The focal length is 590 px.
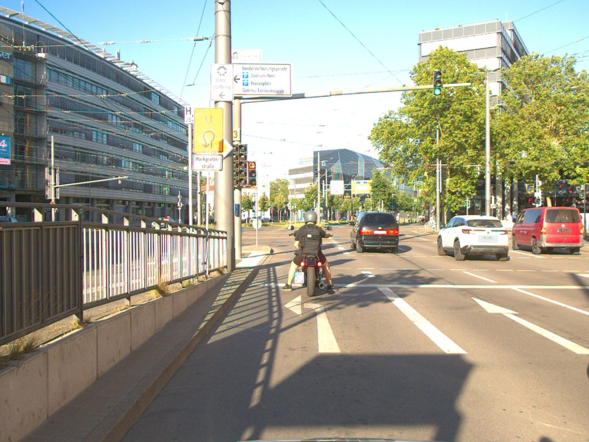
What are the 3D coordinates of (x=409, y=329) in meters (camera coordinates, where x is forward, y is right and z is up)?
(8.07, 1.58, -1.41)

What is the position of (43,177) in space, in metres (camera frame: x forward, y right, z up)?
(79.61, -33.09, 5.46)

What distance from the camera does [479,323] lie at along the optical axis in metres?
8.50

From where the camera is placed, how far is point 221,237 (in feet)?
45.4

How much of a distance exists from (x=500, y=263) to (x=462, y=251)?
1934 millimetres

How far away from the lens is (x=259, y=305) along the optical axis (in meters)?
10.1

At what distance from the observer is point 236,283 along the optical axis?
40.2 feet

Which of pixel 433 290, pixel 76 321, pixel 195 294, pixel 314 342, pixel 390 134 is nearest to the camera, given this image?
pixel 76 321

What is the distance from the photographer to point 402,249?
87.9 ft

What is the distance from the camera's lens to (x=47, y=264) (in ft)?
14.5

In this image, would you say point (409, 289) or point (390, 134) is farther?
point (390, 134)

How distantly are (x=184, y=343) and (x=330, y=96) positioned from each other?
15.2 m

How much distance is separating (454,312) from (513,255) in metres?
15.5

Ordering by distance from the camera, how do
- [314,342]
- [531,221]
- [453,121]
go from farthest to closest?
[453,121] > [531,221] > [314,342]

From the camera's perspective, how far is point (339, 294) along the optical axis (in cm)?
1154

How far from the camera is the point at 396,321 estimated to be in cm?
858

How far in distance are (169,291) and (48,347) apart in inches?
145

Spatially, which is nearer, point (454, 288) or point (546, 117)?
point (454, 288)

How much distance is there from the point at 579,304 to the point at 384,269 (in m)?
6.86

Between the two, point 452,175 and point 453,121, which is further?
point 452,175

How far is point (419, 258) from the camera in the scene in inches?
844

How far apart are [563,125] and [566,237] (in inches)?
1956

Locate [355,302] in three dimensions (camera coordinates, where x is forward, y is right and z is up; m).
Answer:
(10.49, 1.07, -1.37)
